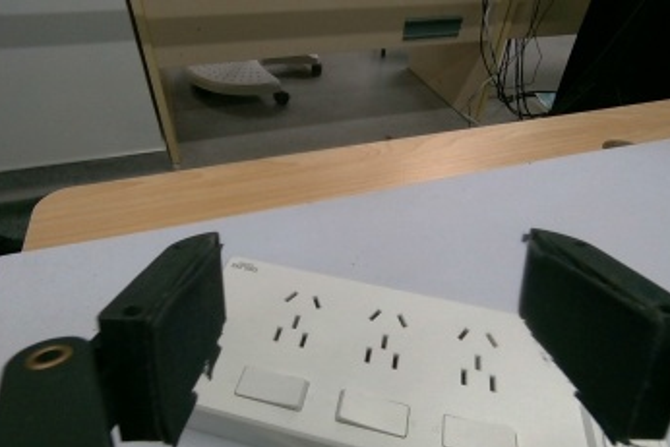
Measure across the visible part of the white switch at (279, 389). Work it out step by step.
Actual span ≈ 2.9 cm
Opposite edges: (240, 379), (304, 396)
Span in pixels = √((304 - 240)² + (396 - 379)²) = 66 px
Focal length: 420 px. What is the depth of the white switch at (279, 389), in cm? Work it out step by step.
Depth = focal length × actual span / span in pixels = 420 × 2.9 / 66 = 18.5 cm
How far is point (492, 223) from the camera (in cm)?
30.5
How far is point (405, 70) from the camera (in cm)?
206.2
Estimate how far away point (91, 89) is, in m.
1.129
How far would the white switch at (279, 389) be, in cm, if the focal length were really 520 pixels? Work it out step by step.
Depth = focal length × actual span / span in pixels = 520 × 2.9 / 66 = 22.8 cm
